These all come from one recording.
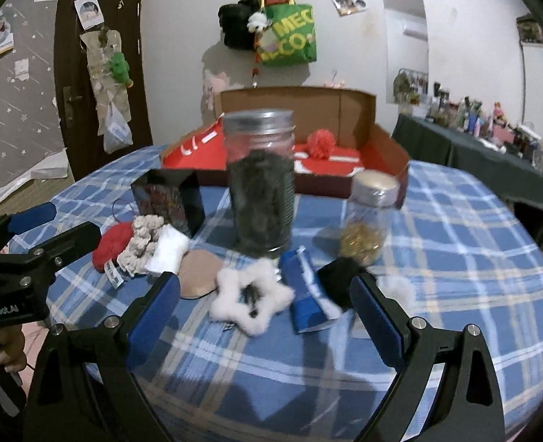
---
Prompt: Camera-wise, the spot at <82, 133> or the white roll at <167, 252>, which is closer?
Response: white roll at <167, 252>

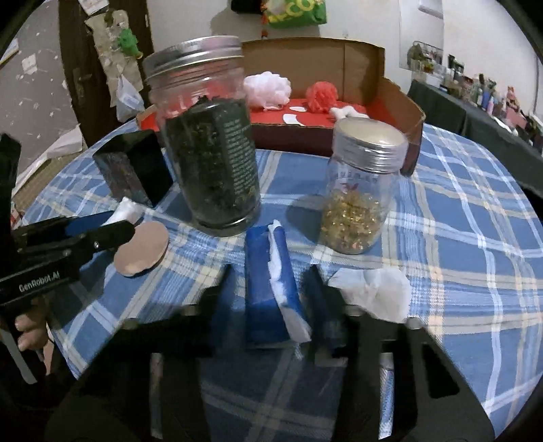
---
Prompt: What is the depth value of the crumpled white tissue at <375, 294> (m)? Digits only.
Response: 0.101

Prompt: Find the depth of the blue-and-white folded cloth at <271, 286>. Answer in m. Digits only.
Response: 0.104

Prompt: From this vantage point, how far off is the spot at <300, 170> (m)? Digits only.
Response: 0.193

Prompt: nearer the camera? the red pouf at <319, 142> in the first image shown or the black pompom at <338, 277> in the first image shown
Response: black pompom

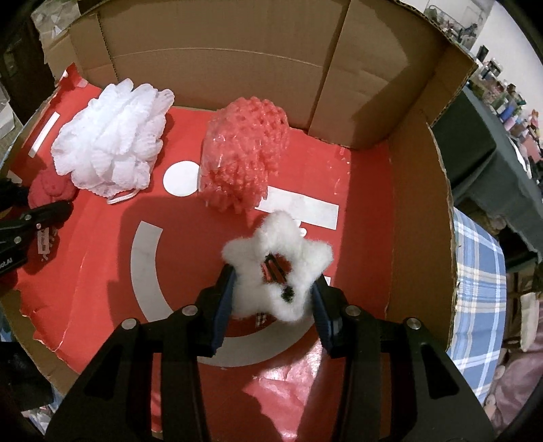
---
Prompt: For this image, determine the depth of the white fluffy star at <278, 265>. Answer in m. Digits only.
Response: 0.124

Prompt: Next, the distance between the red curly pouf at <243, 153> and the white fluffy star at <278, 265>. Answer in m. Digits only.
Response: 0.068

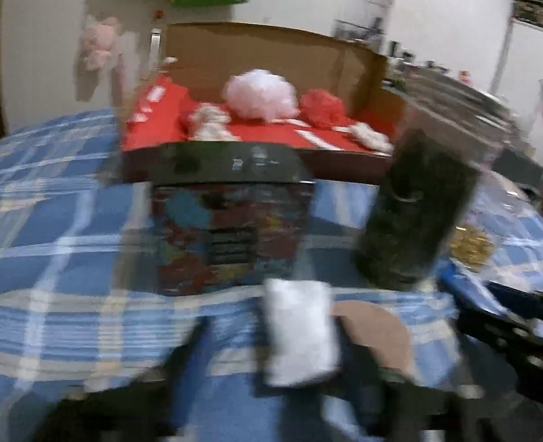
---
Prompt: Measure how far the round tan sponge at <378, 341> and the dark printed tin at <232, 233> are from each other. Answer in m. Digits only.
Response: 0.087

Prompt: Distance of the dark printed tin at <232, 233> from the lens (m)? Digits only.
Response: 0.115

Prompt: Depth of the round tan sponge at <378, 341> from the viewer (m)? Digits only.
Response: 0.119

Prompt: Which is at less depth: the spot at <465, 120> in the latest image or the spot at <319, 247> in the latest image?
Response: spot at <465, 120> in the latest image

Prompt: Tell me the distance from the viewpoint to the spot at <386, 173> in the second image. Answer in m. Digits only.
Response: 0.088

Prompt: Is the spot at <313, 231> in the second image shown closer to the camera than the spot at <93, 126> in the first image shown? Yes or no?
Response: yes

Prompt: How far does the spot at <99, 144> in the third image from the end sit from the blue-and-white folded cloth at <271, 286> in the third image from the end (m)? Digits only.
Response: 0.578

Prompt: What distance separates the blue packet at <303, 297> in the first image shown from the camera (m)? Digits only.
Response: 0.156

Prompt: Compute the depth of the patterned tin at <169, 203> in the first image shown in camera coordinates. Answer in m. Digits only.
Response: 0.210

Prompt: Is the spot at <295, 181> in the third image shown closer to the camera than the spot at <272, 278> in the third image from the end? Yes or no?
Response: no

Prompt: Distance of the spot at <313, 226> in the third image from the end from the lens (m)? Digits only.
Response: 0.150

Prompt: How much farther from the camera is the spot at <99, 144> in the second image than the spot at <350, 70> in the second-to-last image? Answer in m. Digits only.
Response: 0.281

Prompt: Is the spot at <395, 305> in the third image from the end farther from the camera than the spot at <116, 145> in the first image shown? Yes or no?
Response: no

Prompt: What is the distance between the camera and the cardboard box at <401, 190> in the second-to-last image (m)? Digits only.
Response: 0.118

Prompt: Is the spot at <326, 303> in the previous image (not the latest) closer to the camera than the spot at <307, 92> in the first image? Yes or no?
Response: yes

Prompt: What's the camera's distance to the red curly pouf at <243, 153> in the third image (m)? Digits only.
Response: 0.109

